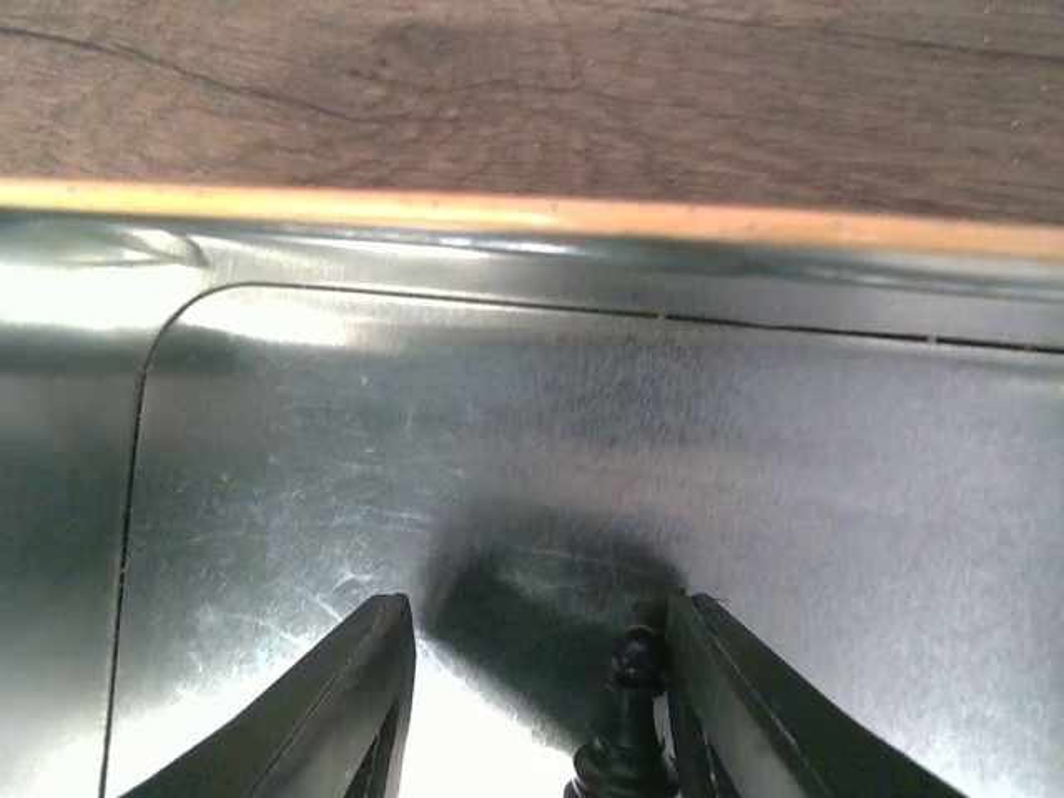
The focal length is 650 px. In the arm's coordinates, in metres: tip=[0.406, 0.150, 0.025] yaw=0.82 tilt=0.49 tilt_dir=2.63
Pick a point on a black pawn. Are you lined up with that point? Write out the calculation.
Black pawn: pixel (622, 763)
Going straight down, the gripper lands at: (546, 616)
Error right in the image: about 0.013 m
Error up in the image: about -0.020 m
Image right, in the arm's axes = (cos(yaw), sin(yaw)) = (cos(0.82), sin(0.82)) = (0.682, 0.731)
Image up, in the arm's axes = (-sin(yaw), cos(yaw)) = (-0.731, 0.682)
Move = error right * image right + error up * image up = 0.013 * (0.682, 0.731) + (-0.020) * (-0.731, 0.682) = (0.023, -0.004) m
Target = tip + move = (0.406, 0.150) + (0.023, -0.004) = (0.429, 0.146) m
Length of the move = sqrt(0.023^2 + (-0.004)^2) = 0.023 m
Lined up (within 0.02 m)? 0.023 >= 0.02, so no
